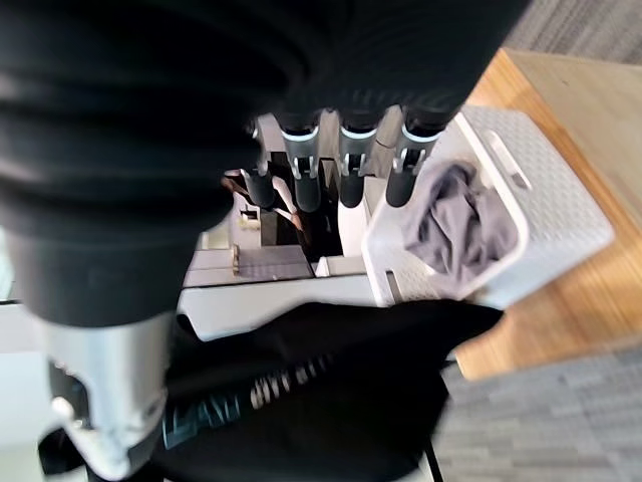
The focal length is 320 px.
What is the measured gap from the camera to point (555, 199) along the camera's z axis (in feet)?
1.077

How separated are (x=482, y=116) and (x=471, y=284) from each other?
20.7 cm

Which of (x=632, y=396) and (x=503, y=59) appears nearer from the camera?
(x=503, y=59)

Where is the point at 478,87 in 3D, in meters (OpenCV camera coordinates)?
(0.279, -0.271, 0.514)

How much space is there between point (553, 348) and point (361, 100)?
476 mm

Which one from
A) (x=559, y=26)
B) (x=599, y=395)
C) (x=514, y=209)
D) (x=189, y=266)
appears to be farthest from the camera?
(x=559, y=26)

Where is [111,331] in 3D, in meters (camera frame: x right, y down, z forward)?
(-0.044, 0.017, 0.071)

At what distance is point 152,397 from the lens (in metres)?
0.092

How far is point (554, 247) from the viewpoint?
318mm

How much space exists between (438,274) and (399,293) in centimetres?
8.1

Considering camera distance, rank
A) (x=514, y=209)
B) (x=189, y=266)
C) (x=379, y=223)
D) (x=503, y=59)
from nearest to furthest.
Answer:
(x=189, y=266) < (x=514, y=209) < (x=503, y=59) < (x=379, y=223)

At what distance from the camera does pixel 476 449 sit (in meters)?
1.114

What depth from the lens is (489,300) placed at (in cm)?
42.5

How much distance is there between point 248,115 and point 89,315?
0.174ft

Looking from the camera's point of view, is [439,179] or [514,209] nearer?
[514,209]

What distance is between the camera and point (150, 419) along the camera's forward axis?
100 mm

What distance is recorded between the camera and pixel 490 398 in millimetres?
1046

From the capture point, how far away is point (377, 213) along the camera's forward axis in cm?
63.2

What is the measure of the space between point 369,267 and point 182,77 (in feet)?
1.982

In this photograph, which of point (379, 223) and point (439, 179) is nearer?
point (439, 179)

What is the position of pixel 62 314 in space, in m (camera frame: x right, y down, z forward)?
(-0.051, 0.012, 0.066)

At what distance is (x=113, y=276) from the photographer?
0.206 ft

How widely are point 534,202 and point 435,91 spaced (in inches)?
12.29
